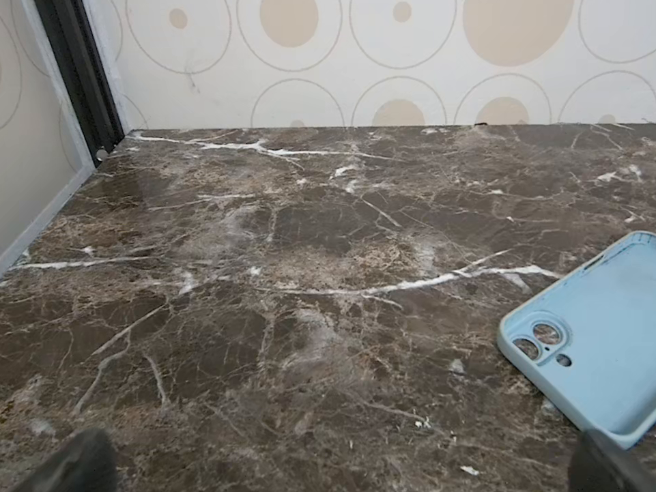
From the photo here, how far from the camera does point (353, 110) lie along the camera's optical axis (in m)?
0.484

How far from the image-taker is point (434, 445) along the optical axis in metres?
0.216

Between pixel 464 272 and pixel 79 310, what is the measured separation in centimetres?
23.9

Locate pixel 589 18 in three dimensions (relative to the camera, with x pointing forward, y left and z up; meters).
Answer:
(0.418, -0.254, 0.207)

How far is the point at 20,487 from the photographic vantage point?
0.081 metres

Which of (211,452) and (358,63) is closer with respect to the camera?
(211,452)

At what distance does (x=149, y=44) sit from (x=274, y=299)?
31.6 cm

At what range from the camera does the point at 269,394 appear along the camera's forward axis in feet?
0.789

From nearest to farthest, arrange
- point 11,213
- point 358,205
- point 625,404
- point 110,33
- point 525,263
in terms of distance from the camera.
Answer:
point 625,404
point 525,263
point 358,205
point 11,213
point 110,33

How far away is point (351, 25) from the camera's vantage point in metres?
0.435

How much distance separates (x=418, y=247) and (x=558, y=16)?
0.283 meters

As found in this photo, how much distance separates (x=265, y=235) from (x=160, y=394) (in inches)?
4.90

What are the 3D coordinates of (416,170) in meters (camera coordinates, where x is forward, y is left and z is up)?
(0.386, -0.076, 0.061)

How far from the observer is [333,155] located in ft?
1.346

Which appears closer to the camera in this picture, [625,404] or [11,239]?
[625,404]

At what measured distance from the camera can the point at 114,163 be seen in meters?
0.419

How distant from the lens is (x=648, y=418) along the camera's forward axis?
0.211 meters

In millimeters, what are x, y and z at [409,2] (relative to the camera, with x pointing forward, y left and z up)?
(418, -78, 220)

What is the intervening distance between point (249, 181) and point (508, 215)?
0.683 ft

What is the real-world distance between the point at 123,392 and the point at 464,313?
0.619 feet

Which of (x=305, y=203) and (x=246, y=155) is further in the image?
(x=246, y=155)

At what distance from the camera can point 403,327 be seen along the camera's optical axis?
0.266m

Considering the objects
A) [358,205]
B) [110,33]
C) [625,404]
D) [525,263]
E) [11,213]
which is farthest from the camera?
[110,33]
